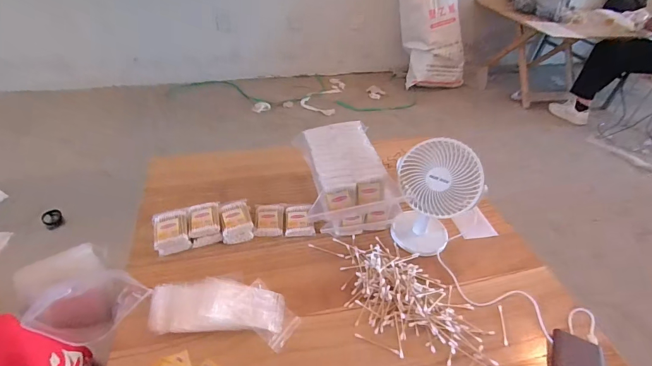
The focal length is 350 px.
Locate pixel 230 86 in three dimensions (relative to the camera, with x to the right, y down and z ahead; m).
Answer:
(-0.632, -0.639, 2.306)

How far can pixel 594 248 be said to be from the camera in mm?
1615

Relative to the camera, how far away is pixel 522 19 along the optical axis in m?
2.423

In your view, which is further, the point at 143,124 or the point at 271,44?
the point at 271,44

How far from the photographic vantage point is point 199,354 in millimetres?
515

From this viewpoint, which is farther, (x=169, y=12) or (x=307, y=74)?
(x=307, y=74)

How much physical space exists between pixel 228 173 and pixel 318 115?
1340mm

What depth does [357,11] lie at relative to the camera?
237.0 cm

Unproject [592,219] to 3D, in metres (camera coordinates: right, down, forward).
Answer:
(1.236, 0.169, 1.652)

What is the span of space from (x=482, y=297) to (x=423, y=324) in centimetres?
17.4

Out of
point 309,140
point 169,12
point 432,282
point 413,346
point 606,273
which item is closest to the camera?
point 413,346

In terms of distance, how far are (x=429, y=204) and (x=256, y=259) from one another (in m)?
0.337

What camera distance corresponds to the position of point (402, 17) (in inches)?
92.31

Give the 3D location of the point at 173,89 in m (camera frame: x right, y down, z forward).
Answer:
(-0.967, -0.590, 2.210)

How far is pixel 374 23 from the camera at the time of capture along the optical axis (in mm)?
2420

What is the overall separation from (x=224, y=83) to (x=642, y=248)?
92.87 inches

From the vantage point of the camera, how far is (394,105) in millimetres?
2394

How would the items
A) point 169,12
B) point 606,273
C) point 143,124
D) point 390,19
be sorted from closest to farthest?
point 606,273, point 143,124, point 169,12, point 390,19

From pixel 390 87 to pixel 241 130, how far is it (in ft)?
3.690

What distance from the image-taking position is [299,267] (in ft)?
2.183

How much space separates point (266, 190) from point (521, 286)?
55.5 centimetres

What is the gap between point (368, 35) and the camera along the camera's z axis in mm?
2458

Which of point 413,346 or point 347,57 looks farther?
point 347,57
